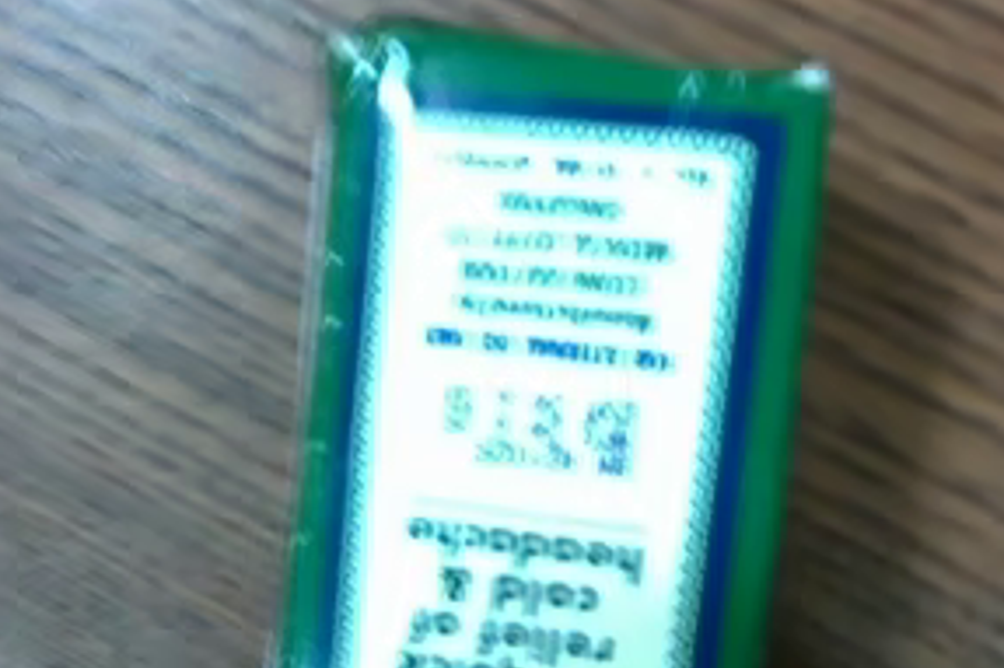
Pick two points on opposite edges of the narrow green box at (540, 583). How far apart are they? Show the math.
Real span ~ 3.1 cm
Edges: (291, 558), (768, 606)
Span in pixels = sqrt((768 - 291)**2 + (606 - 558)**2) = 479 px
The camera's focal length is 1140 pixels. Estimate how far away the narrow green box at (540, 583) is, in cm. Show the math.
Depth = focal length * real span / span in pixels = 1140 * 3.1 / 479 = 7.4 cm
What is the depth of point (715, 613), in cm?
7.2
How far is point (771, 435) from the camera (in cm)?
7.2
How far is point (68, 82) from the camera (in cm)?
10.2
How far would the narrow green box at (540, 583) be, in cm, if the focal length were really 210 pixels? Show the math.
Depth = focal length * real span / span in pixels = 210 * 3.1 / 479 = 1.4 cm
